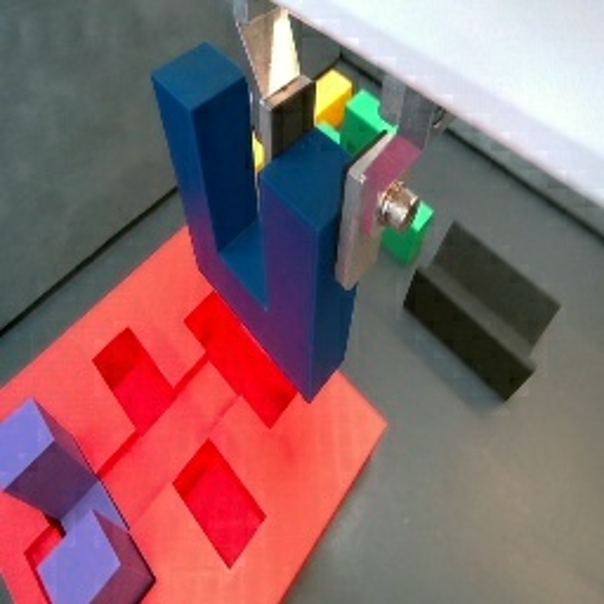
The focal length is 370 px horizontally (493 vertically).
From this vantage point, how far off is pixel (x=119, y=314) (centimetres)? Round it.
31
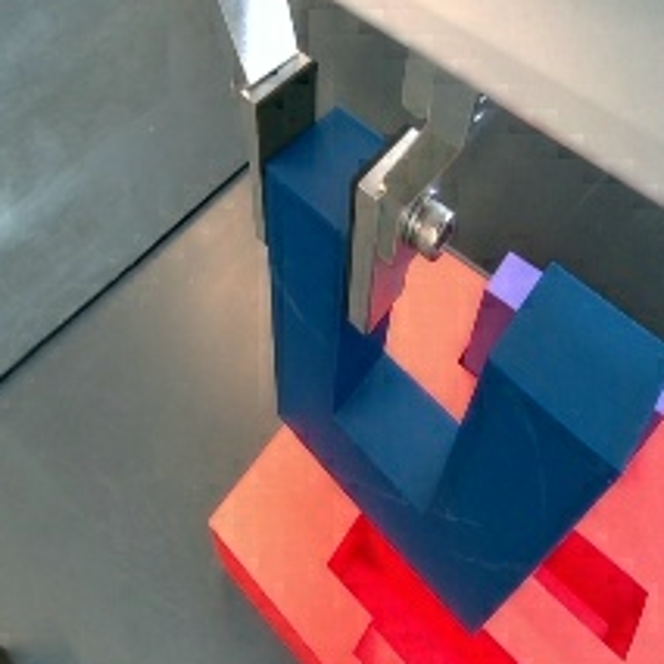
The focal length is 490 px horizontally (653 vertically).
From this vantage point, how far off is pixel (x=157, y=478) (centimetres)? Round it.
34
